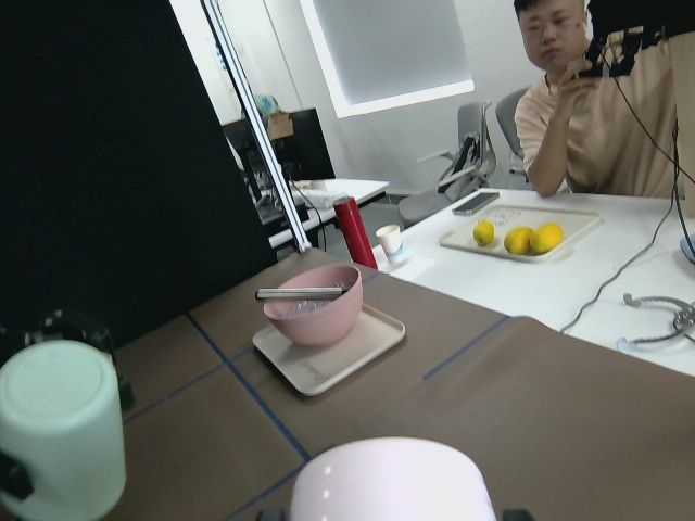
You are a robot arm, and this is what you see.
**Of the two, the spot at (191,85) and the spot at (137,377), which one is farther back?**
The spot at (191,85).

**Of the two, the spot at (41,244) and the spot at (426,430), which one is farther back?**
The spot at (41,244).

**Of the two, the spot at (243,360) and the spot at (258,308), which one is farther back?**
The spot at (258,308).

